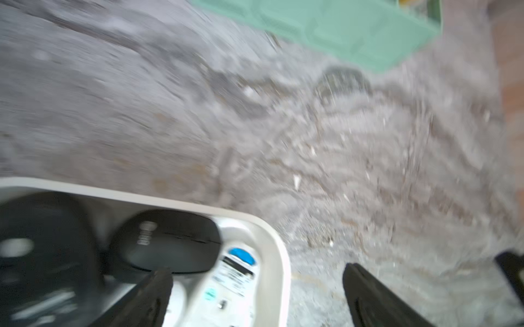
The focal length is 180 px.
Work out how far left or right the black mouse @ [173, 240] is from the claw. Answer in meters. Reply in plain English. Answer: To line the gripper up with the black mouse @ [173, 240], it needs to move 0.071 m left.
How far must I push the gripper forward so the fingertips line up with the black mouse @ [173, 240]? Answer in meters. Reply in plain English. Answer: The black mouse @ [173, 240] lies ahead of the gripper tips, along the gripper axis, by 0.050 m.
